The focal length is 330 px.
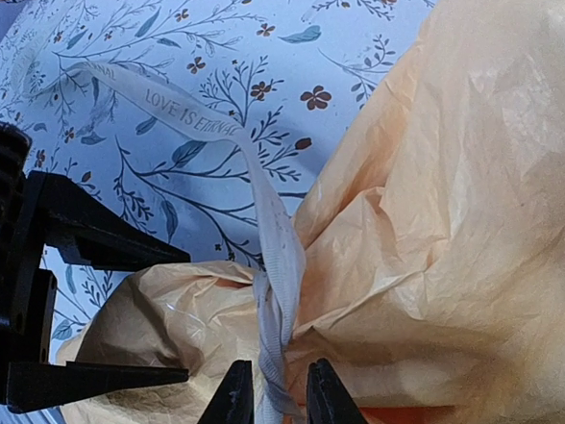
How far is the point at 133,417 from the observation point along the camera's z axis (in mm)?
121

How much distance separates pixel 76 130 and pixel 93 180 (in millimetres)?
59

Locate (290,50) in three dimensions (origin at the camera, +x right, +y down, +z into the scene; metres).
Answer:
(0.006, -0.103, 0.191)

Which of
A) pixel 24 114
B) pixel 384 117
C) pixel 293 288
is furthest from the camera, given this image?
pixel 24 114

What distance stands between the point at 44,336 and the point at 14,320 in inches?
1.76

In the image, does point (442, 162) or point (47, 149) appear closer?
point (442, 162)

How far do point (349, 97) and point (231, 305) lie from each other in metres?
0.128

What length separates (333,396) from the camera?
0.070 metres

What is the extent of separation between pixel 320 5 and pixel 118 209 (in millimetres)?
197

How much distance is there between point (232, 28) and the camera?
20.8 cm

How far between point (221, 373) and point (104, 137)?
0.194m

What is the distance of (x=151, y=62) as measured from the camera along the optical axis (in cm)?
22.3

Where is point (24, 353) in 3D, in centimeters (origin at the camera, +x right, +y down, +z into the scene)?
(-12.0, 6.7, 11.0)

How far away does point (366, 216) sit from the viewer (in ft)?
0.374

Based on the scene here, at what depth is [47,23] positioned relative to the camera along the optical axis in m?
0.302

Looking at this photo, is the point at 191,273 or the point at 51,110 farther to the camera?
the point at 51,110

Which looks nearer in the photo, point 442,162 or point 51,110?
point 442,162

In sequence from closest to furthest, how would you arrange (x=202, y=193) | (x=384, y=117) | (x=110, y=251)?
(x=384, y=117), (x=110, y=251), (x=202, y=193)

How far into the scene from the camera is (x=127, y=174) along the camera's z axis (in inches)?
8.23

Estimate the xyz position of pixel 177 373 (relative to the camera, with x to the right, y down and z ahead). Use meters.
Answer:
(-0.045, 0.070, 0.125)

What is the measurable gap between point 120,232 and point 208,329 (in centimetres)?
5.8

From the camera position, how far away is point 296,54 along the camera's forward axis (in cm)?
19.0

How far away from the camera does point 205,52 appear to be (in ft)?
0.688
